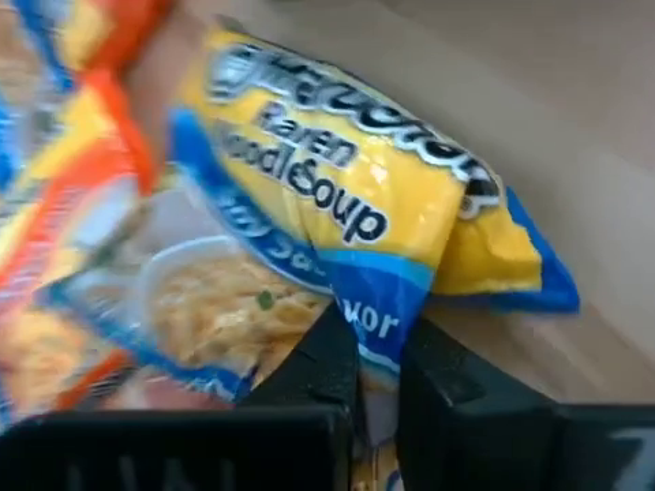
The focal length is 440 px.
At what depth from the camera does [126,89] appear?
22.1 cm

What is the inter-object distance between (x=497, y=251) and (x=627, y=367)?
0.043m

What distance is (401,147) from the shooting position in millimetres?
96

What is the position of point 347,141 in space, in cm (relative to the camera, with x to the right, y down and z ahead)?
(0.5, -2.4, 10.2)

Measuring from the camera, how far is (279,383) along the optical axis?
0.212 feet

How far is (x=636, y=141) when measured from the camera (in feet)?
0.335

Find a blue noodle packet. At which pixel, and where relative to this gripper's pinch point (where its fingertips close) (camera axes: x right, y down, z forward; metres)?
(337, 232), offset (-0.010, -0.020, -0.013)

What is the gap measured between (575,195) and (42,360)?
0.198m

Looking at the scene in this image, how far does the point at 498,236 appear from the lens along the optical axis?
9.1cm

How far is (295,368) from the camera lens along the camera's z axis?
69mm

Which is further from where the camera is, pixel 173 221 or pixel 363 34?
pixel 363 34

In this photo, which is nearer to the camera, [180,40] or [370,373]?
[370,373]

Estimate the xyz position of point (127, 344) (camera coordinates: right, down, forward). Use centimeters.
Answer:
(-6.1, 3.0, 13.5)

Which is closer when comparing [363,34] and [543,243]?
[543,243]

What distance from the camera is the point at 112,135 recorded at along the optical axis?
0.601 ft

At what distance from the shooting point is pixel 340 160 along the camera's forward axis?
0.331 ft

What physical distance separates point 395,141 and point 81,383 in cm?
15.8

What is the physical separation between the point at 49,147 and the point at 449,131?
166mm
